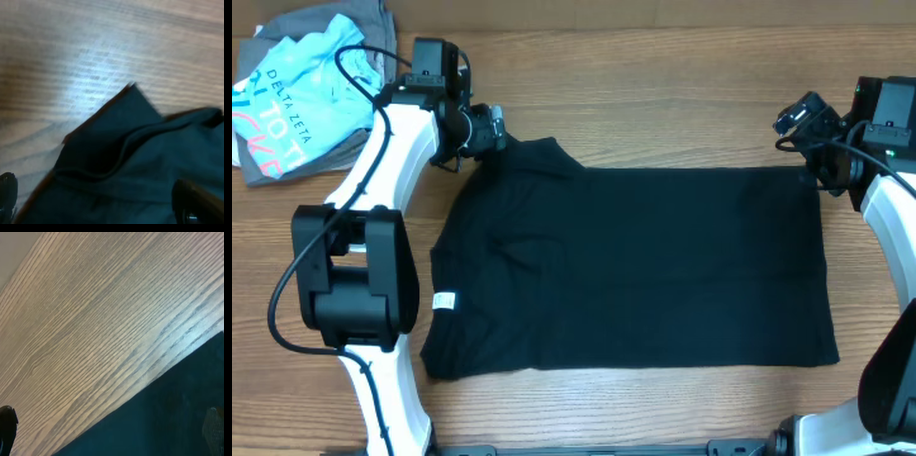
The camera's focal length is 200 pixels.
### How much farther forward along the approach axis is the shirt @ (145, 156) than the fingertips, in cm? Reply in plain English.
5.7 centimeters or so.

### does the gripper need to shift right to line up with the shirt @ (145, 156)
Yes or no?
Yes

